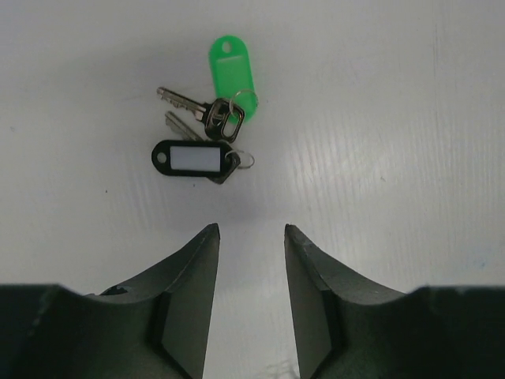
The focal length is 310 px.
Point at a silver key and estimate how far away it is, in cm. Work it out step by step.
Position in the image: (213, 114)
Edges: (158, 88), (239, 129)
Size in the image = sqrt((239 - 158)**2 + (129 - 88)**2) = 91 px
True size ~ 5.3 cm
Distance = focal length * true size / size in the image = 310 * 5.3 / 91 = 18.1 cm
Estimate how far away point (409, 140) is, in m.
0.189
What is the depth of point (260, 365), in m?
0.215
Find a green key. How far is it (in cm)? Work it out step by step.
Position in the image: (229, 55)
Edges: (224, 36), (238, 105)
Size in the image = sqrt((238 - 224)**2 + (105 - 36)**2) = 70 px
True size ~ 3.9 cm
Distance = focal length * true size / size in the image = 310 * 3.9 / 70 = 17.3 cm
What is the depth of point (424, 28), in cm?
17.8
